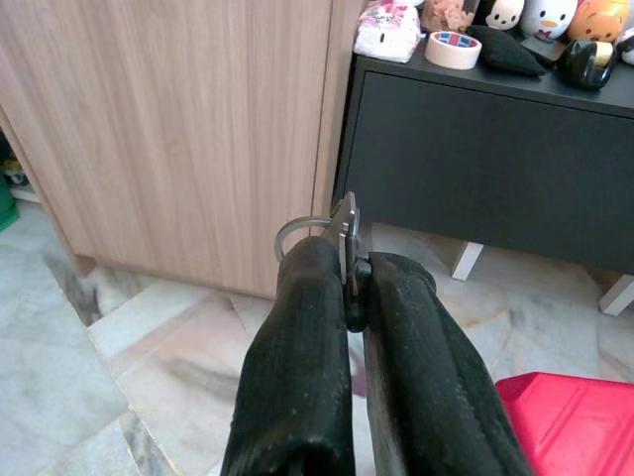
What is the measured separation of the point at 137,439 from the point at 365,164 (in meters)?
0.660

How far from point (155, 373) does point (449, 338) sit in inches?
34.09

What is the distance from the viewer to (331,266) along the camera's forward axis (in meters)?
0.084

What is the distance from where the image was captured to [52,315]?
879 mm

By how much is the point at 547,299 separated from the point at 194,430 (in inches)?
36.11

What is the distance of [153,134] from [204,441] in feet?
1.790

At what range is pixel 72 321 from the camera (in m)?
0.873

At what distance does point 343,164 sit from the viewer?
0.791 meters

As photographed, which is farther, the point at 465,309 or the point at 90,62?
the point at 465,309

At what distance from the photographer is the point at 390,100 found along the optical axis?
683 mm

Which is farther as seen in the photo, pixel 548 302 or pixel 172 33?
pixel 548 302

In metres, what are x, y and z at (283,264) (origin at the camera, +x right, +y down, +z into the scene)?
(-0.008, 0.006, 0.092)

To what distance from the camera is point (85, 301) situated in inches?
35.95

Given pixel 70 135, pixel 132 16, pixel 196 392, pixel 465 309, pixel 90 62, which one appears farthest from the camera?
pixel 465 309

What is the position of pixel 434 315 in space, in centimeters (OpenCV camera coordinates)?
(1.9, 1.3, 6.7)

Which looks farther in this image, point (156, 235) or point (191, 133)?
point (156, 235)

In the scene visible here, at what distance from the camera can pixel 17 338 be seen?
2.739 feet

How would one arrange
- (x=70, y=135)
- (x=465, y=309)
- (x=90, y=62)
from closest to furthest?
(x=90, y=62)
(x=70, y=135)
(x=465, y=309)

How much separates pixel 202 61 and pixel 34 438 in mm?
706

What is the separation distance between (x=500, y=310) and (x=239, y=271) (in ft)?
2.181

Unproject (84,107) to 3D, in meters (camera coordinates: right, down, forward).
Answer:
(-0.367, -0.204, 0.621)

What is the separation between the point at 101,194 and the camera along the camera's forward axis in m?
0.753

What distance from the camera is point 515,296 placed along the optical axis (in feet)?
3.479
